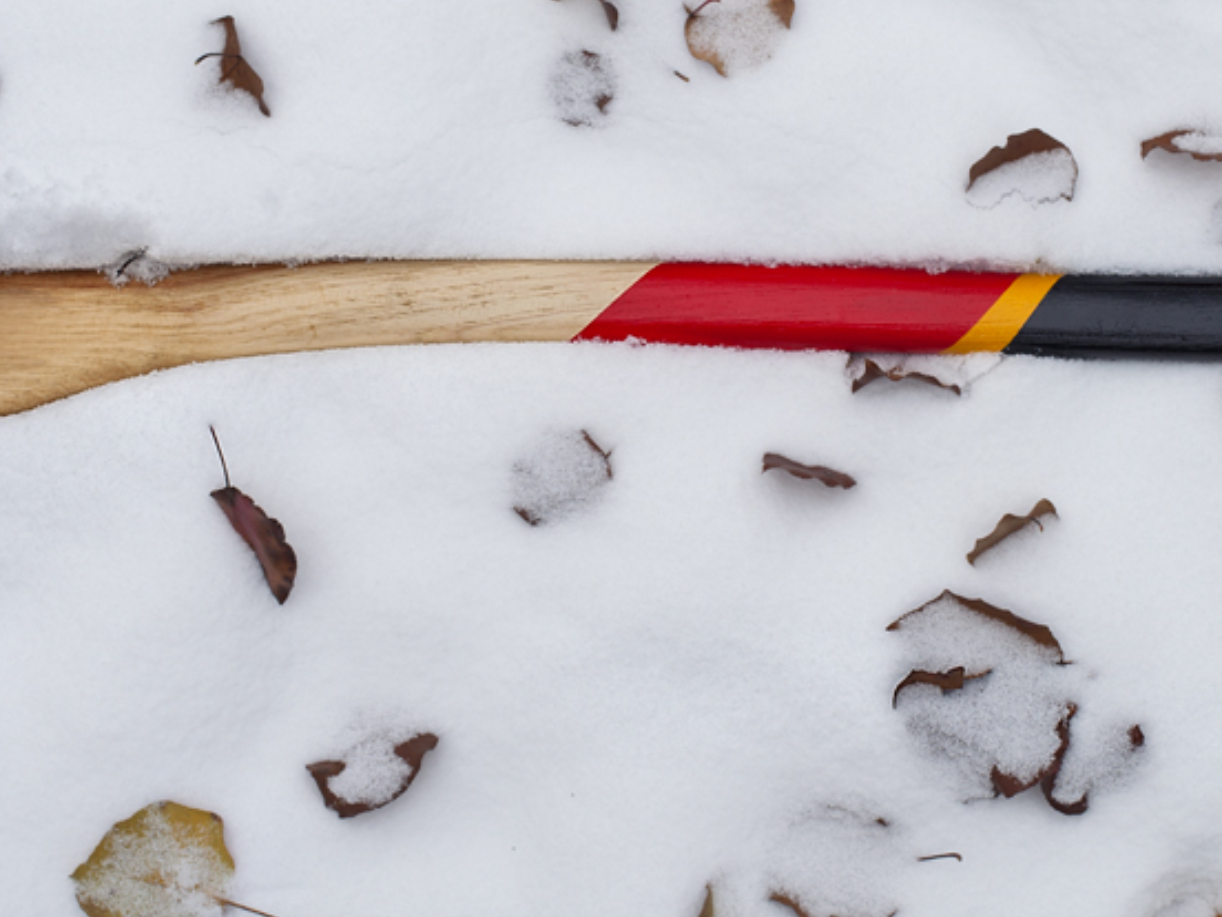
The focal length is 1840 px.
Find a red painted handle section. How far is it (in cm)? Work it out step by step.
Pixel: (798, 306)
Opposite edges: (576, 337), (1006, 289)
Apparent span = sqrt((1006 - 576)^2 + (337 - 289)^2) = 433 px
True span: about 17.0 cm
Depth = focal length * true span / apparent span = 1840 * 17.0 / 433 = 72.2 cm
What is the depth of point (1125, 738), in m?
0.725
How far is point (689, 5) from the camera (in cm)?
73.2
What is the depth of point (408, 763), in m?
0.716
